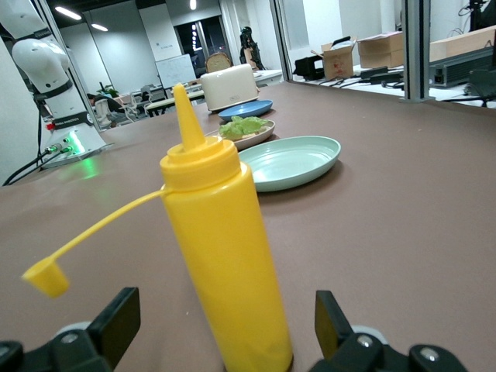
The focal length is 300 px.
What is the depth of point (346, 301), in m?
0.227
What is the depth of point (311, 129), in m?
0.694
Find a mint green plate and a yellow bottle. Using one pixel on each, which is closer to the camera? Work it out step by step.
Mint green plate: pixel (287, 163), depth ≈ 51.0 cm
Yellow bottle: pixel (211, 201), depth ≈ 13.2 cm
Compare the depths: 13.2 < 51.0
Closer to the camera: yellow bottle
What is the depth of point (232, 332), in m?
0.162
